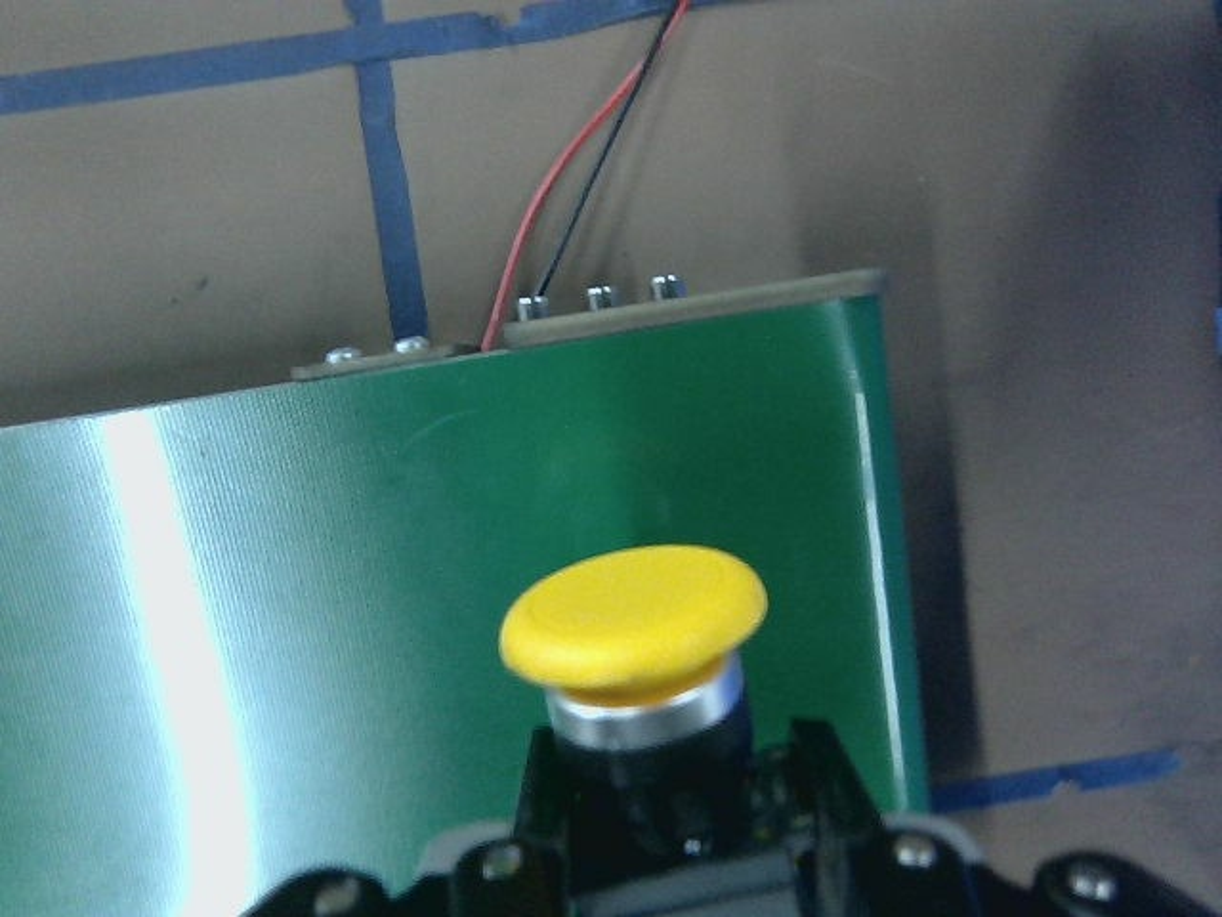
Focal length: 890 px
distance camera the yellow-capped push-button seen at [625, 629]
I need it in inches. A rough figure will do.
6 in.

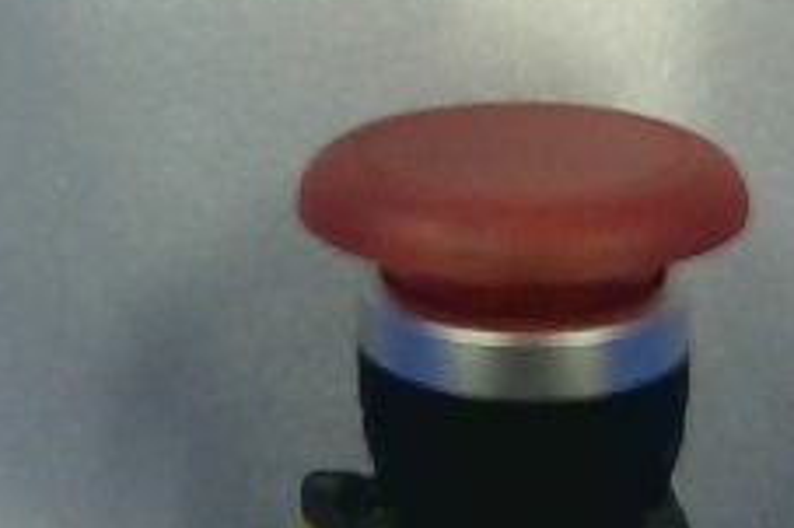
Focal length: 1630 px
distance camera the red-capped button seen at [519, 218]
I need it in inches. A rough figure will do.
5 in.

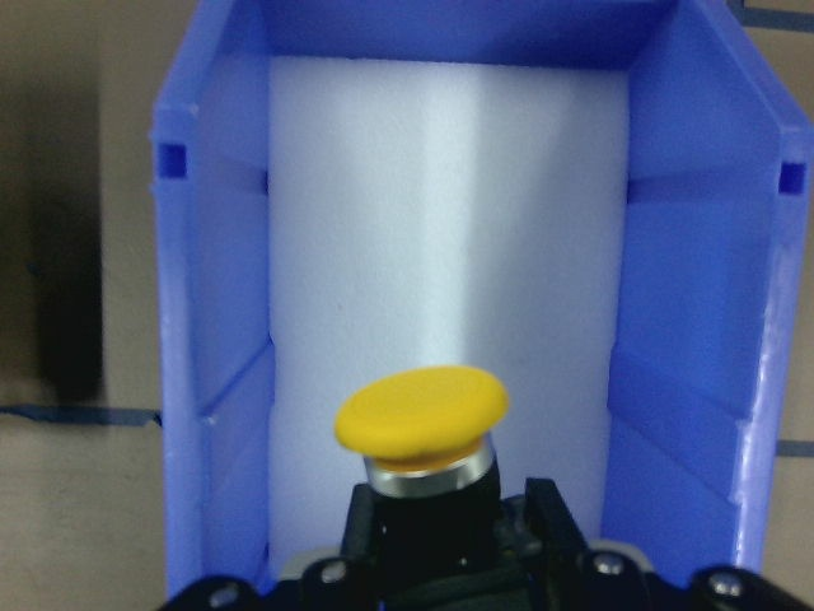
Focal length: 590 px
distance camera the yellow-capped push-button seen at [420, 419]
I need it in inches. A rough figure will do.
6 in.

